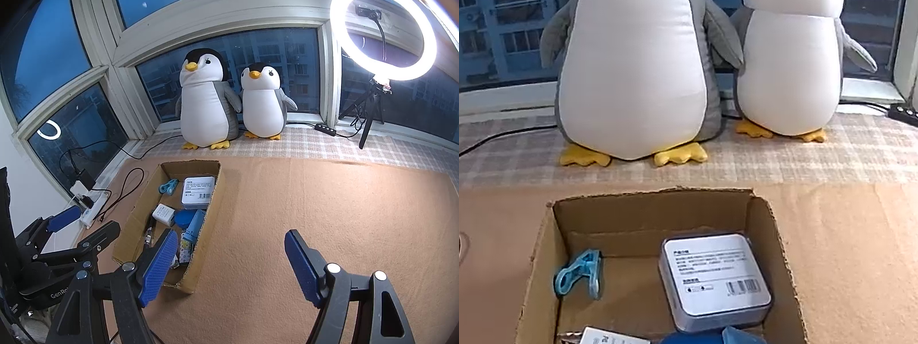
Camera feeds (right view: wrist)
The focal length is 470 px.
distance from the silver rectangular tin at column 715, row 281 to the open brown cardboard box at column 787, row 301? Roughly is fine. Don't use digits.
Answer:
five centimetres
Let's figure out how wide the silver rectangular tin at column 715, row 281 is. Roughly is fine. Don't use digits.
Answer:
seven centimetres
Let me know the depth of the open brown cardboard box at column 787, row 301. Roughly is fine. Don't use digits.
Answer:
twenty-nine centimetres
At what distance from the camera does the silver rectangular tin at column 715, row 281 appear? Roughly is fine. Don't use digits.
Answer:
thirty-two centimetres
